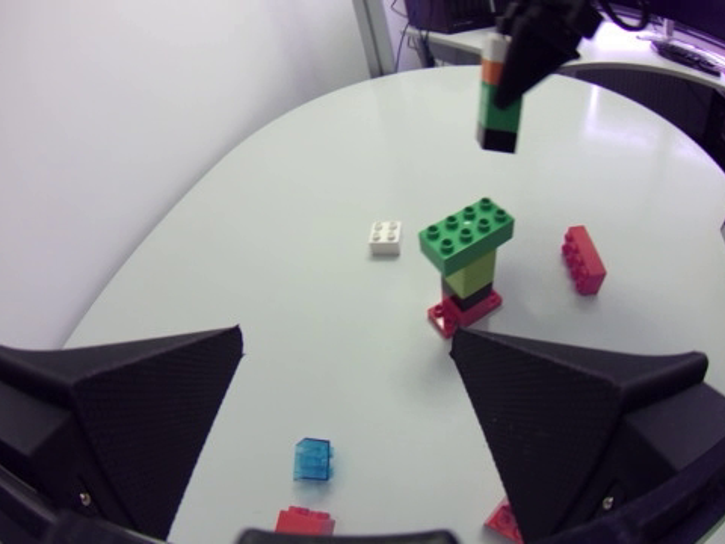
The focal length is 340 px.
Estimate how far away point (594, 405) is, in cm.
4.4
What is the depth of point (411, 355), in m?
0.276
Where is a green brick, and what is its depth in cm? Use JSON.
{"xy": [456, 241], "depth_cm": 21.5}
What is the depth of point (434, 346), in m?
0.277
